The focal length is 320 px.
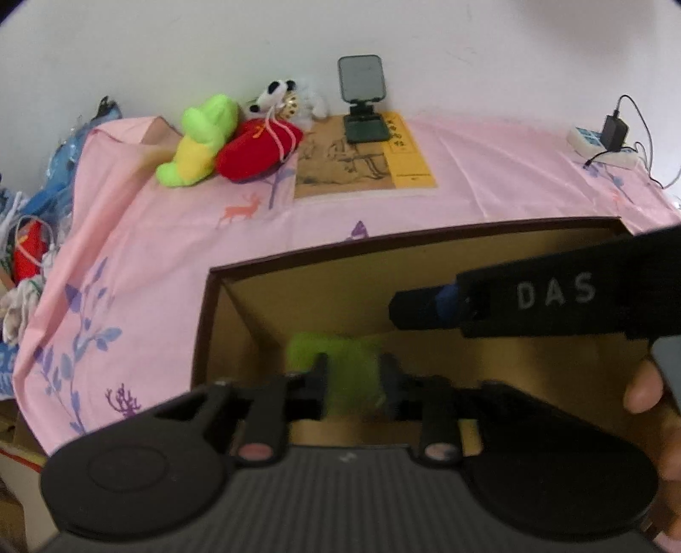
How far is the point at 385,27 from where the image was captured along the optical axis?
15.39 inches

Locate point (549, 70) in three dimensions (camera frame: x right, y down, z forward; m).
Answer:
(0.389, -0.412, 0.418)

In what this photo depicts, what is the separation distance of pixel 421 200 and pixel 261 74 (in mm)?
362

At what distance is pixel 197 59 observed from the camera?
40.0 cm

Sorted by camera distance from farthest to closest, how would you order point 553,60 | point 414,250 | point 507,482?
1. point 553,60
2. point 414,250
3. point 507,482

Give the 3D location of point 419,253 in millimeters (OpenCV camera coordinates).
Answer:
(41, -17, 180)

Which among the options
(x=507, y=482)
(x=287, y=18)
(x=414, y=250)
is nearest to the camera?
(x=507, y=482)

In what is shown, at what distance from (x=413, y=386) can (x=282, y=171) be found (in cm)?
40.5

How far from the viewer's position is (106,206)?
34.8 centimetres

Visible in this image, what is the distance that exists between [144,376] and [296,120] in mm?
431

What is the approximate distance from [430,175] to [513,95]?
32.1 centimetres

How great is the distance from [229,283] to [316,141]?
35.4 cm

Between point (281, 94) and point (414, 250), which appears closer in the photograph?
point (414, 250)

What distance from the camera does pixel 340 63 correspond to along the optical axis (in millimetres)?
406

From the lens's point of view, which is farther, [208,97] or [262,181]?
[208,97]

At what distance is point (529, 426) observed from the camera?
0.202 feet

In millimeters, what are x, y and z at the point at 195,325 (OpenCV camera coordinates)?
(-150, 42, 283)

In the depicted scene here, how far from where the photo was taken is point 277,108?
44.5 cm

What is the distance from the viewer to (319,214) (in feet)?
1.167

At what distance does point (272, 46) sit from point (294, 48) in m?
0.037

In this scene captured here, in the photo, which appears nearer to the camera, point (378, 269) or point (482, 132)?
point (378, 269)

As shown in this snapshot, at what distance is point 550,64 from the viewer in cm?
40.8

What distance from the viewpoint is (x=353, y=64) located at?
1.330 feet
